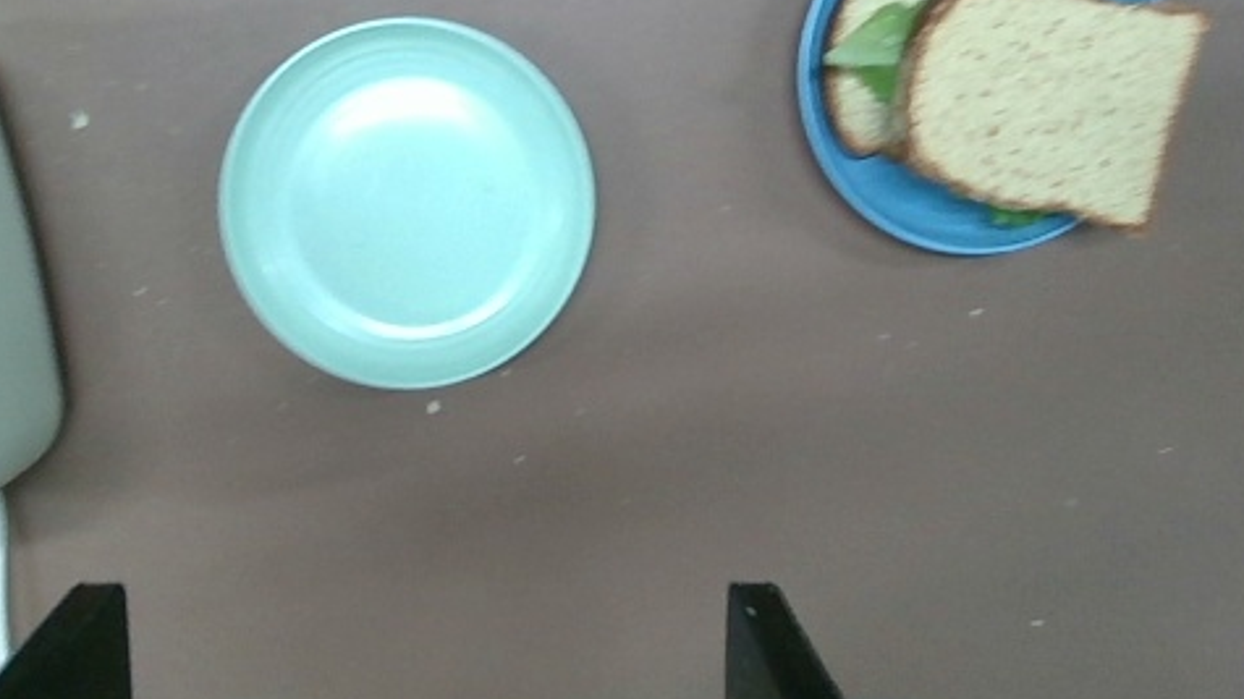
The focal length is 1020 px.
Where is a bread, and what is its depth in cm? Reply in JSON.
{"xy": [1043, 92], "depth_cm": 49.9}
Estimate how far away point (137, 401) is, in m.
0.577
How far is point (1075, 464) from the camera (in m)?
0.587
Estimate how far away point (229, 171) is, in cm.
53.8
